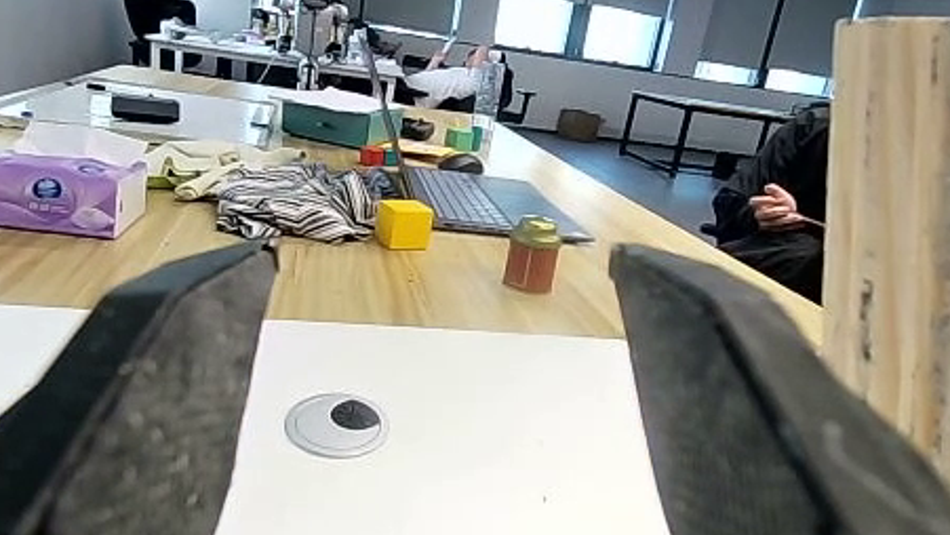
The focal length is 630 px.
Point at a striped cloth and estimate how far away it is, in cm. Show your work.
Pixel: (304, 201)
Endpoints: (218, 203), (375, 203)
Apparent span = 375 - 218 = 157 px
Actual span ≈ 17.2 cm
Depth = focal length × actual span / apparent span = 630 × 17.2 / 157 = 69.0 cm
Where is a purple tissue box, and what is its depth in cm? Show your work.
Pixel: (78, 196)
Endpoints: (60, 232), (64, 158)
Apparent span = √((64 - 60)² + (232 - 158)²) = 74 px
Actual span ≈ 6.8 cm
Depth = focal length × actual span / apparent span = 630 × 6.8 / 74 = 57.9 cm
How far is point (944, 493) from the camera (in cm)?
5.4
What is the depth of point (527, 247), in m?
0.613
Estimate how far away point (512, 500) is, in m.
0.324
